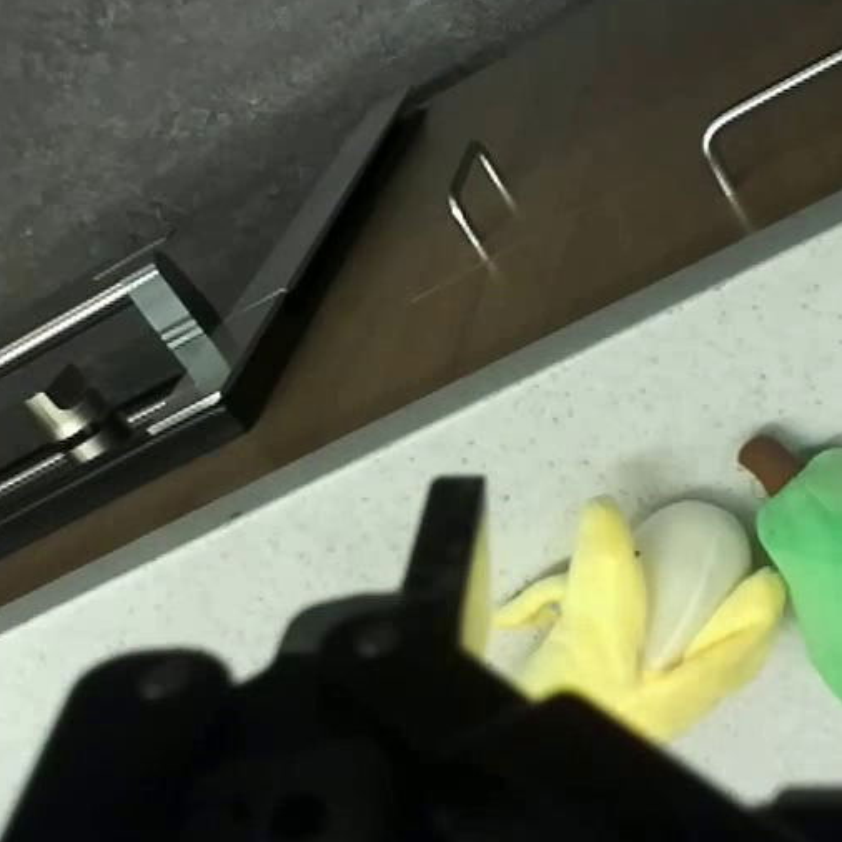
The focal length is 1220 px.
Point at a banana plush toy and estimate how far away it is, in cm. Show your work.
Pixel: (658, 641)
Opposite edges: (571, 558), (732, 690)
Span in pixels = √((732 − 571)² + (690 − 558)²) = 208 px
True span ≈ 7.2 cm
Distance = focal length × true span ÷ span in pixels = 1220 × 7.2 ÷ 208 = 42.2 cm
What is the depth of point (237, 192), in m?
1.36
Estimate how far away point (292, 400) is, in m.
0.59
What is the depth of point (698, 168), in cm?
54.6
